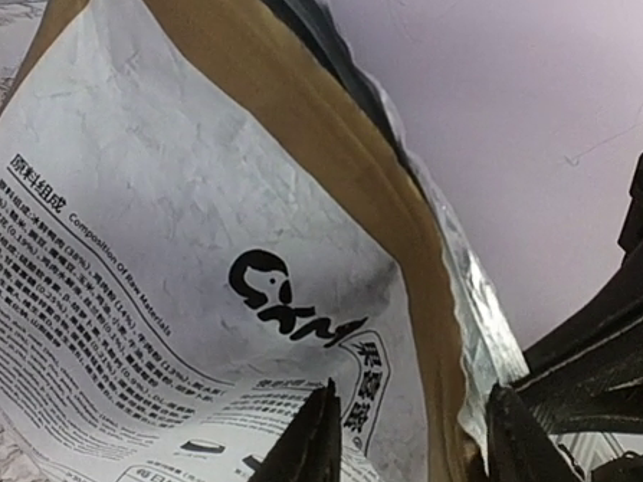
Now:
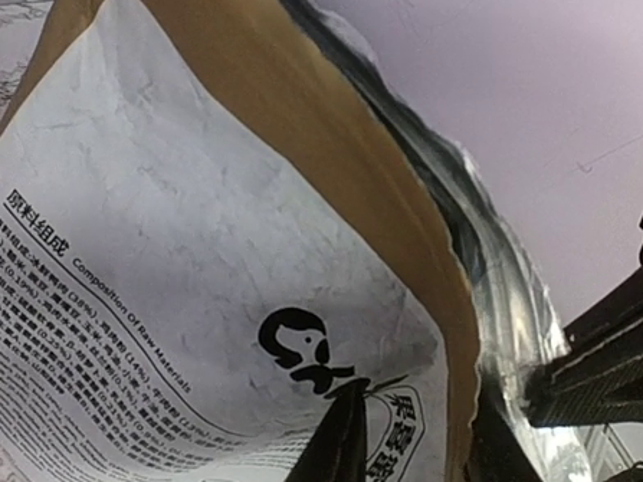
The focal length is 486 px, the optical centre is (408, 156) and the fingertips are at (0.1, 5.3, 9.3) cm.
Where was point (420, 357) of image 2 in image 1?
[375, 297]
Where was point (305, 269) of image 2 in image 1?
[268, 213]
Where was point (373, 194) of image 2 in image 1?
[325, 138]
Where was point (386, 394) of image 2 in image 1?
[352, 344]
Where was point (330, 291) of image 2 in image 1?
[290, 233]
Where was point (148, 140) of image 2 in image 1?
[135, 103]
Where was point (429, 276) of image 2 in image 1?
[383, 212]
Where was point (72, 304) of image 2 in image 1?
[68, 257]
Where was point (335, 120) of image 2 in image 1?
[288, 72]
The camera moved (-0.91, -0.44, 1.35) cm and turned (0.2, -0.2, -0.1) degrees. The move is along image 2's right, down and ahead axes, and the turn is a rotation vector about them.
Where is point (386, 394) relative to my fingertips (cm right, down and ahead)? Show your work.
In image 1: (352, 344)
Lens distortion: too large to triangulate
Estimated depth ≈ 9.8 cm
Right of the camera ≈ -0.5 cm
Down from the camera ≈ 5.2 cm
From the fingertips = (right, down, depth) - fingertips = (-0.5, 5.2, 9.8) - (0.1, 5.3, 9.3) = (-0.6, -0.1, 0.5) cm
Between the fingers? yes
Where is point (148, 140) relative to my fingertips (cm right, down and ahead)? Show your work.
In image 1: (135, 103)
Lens distortion: too large to triangulate
Estimated depth ≈ 8.6 cm
Right of the camera ≈ -5.1 cm
Down from the camera ≈ -0.3 cm
From the fingertips = (right, down, depth) - fingertips = (-5.1, -0.3, 8.6) - (0.1, 5.3, 9.3) = (-5.2, -5.6, -0.7) cm
Between the fingers? no
